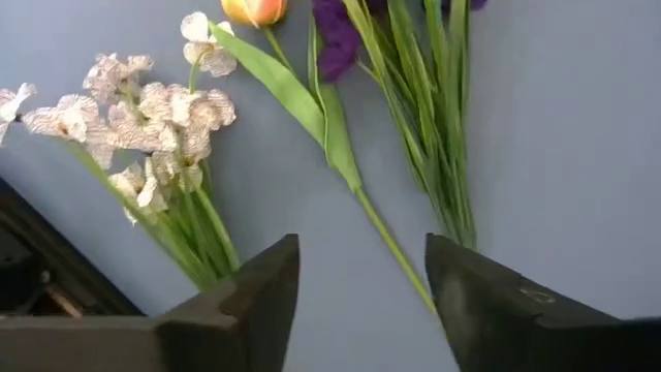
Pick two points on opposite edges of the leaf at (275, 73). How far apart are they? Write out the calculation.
True size ≈ 1.4 cm
Endpoints: (265, 85), (283, 66)
Apparent size = √((283 - 265)² + (85 - 66)²) = 26 px
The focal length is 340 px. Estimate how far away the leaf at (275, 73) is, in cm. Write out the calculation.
Distance = focal length × true size / apparent size = 340 × 1.4 / 26 = 18.3 cm
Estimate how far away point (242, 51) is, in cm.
18.0
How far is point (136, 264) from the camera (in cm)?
25.0
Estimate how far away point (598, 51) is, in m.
0.170
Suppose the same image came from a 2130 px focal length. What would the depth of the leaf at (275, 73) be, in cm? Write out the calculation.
Distance = focal length × true size / apparent size = 2130 × 1.4 / 26 = 114.7 cm
